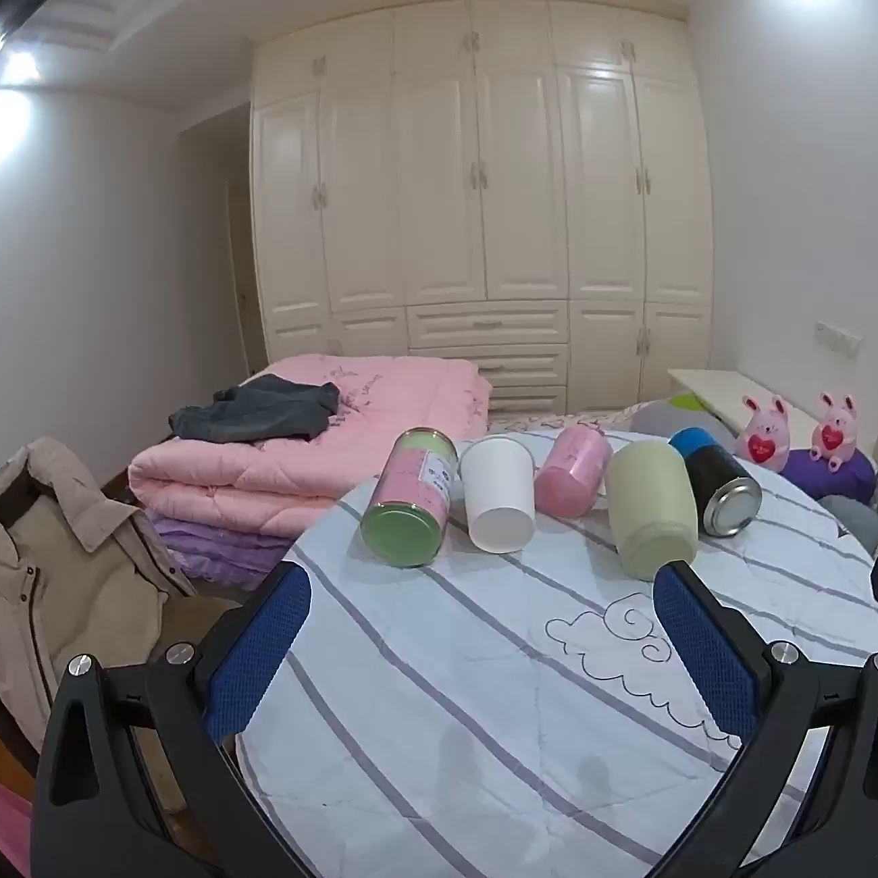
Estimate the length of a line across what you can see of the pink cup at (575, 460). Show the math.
Actual span ≈ 9.2 cm
Endpoints: (556, 516), (587, 426)
Span in the image = √((587 - 556)² + (516 - 426)²) = 95 px
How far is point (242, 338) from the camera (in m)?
3.29
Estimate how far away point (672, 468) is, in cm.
32.2
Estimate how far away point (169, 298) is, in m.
2.23
